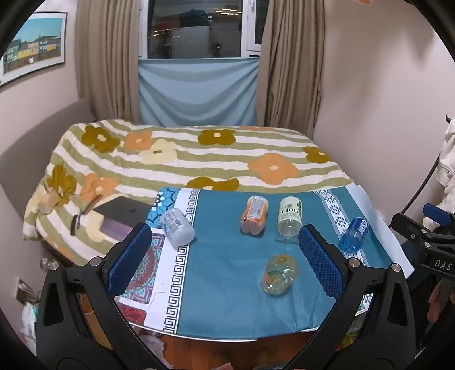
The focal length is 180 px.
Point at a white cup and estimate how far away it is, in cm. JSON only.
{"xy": [178, 226], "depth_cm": 34.8}
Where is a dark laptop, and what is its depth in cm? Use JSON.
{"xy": [122, 212], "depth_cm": 57.4}
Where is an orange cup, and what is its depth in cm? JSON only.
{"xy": [254, 215], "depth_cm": 38.0}
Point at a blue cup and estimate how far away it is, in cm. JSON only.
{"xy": [353, 234], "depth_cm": 32.0}
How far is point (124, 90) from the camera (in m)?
1.199
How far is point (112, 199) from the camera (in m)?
0.661
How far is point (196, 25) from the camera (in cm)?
110.4
